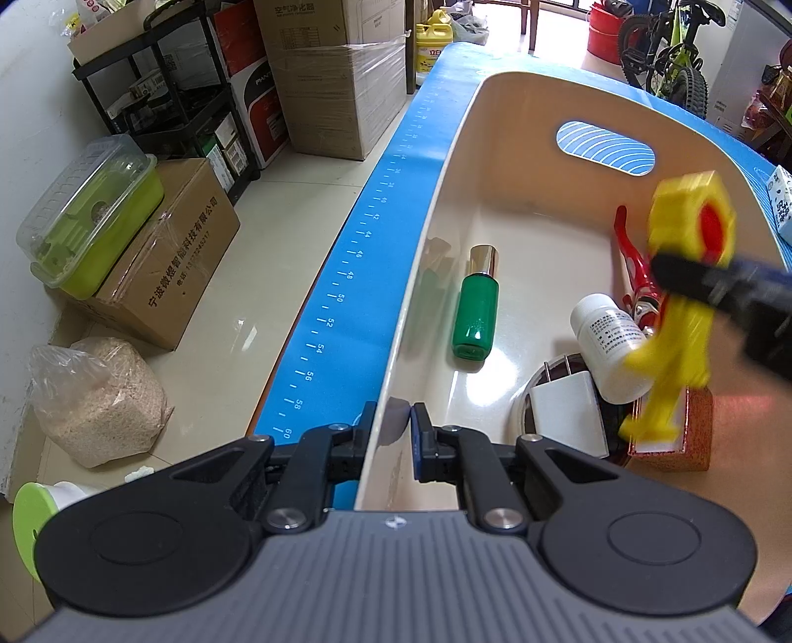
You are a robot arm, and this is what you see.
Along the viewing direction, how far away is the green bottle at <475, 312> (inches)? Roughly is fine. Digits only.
8
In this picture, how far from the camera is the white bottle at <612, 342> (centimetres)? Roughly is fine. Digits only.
16
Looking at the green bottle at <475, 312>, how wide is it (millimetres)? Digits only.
24
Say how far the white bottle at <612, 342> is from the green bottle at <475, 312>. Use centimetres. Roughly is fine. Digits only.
8
